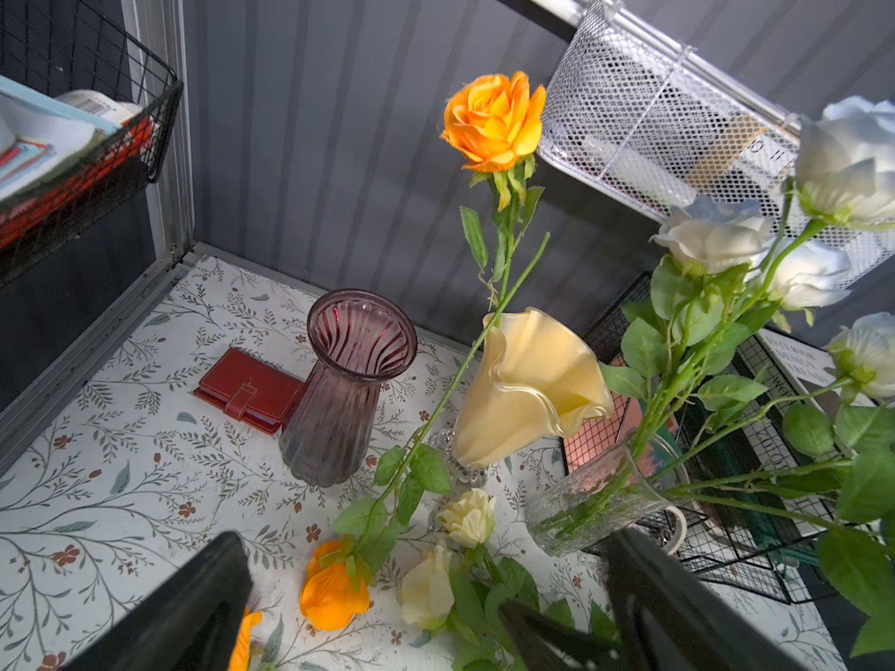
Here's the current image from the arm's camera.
Question: If the orange rose at 493,113 got shoved away from the red wallet, would it move to the right from the camera's view?
Answer: Yes

Question: Adding atmospheric haze in post, where far objects fade toward gray, which of the orange rose at 493,113 or the red wallet would fade more toward gray?
Answer: The red wallet

Question: To line up the gripper with the cream-yellow vase, which way, left or right, should the cream-yellow vase be moved in the camera's view?
Answer: Left

Question: To wedge a folded napkin into the gap between the red wallet and the cream-yellow vase, which side of the red wallet should it go against, from the camera's view: right or left?
Answer: Right

Question: Pulled directly away from the camera, would the cream-yellow vase lead the way ahead of the orange rose at 493,113?
Answer: Yes

